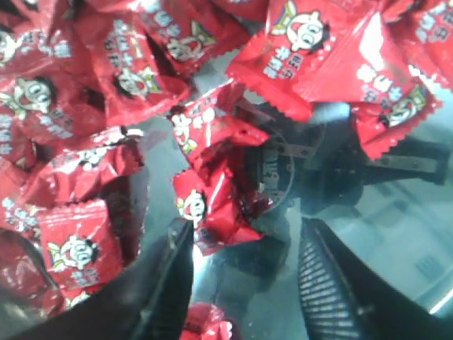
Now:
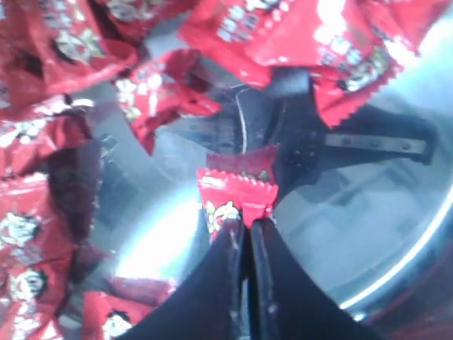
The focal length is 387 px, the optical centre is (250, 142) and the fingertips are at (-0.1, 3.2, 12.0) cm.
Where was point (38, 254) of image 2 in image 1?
[94, 277]
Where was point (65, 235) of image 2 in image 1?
[118, 259]
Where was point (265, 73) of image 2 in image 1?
[308, 108]
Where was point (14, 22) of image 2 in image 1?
[79, 59]
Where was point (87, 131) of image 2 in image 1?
[140, 159]
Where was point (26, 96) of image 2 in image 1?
[87, 127]
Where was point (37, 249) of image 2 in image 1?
[94, 271]
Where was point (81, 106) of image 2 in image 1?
[133, 136]
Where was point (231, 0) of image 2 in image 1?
[277, 41]
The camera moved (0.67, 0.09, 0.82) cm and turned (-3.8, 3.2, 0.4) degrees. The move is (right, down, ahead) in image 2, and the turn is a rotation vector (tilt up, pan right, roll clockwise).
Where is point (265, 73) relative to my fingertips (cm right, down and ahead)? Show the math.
Same point in image 1: (308, 108)
Lens distortion: small
Without the rotation = (308, 108) rotated by (3.8, -3.2, -0.4) degrees = (286, 82)
Shift in x = 286 - 265 = 21 px
Pixels from centre = 286 - 250 = 36 px
Depth = (focal length * move right - pixels from centre * move ahead) / shift = (387 * 0.67 - 36 * 0.82) / 21 = (259.29 - 29.52) / 21 = 229.77 / 21 = 10.9 cm
Right of the camera = (x - centre x) * depth / focal length = (265 - 250) * 10.9 / 387 = 0.4 cm
Down from the camera = (y - centre y) * depth / focal length = (73 - 142) * 10.9 / 387 = -1.9 cm
Offset = (right, down, depth) - fingertips = (0.4, -1.9, 10.9) - (-0.1, 3.2, 12.0) = (0.5, -5.1, -1.1) cm
Would closing now pinch that exact spot? no
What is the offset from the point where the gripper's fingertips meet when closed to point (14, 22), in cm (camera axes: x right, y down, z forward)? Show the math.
Same point in image 1: (79, 59)
Lens distortion: small
Without the rotation = (79, 59) rotated by (3.8, -3.2, -0.4) degrees = (49, 30)
Shift in x = 49 - 14 = 35 px
Pixels from centre = 49 - 250 = -201 px
Depth = (focal length * move right - pixels from centre * move ahead) / shift = (387 * 0.67 - (-201) * 0.82) / 35 = (259.29 - (-164.82)) / 35 = 424.11 / 35 = 12.1 cm
Right of the camera = (x - centre x) * depth / focal length = (14 - 250) * 12.1 / 387 = -7.4 cm
Down from the camera = (y - centre y) * depth / focal length = (22 - 142) * 12.1 / 387 = -3.8 cm
Offset = (right, down, depth) - fingertips = (-7.4, -3.8, 12.1) - (-0.1, 3.2, 12.0) = (-7.3, -7.0, 0.1) cm
Would closing now pinch that exact spot? no
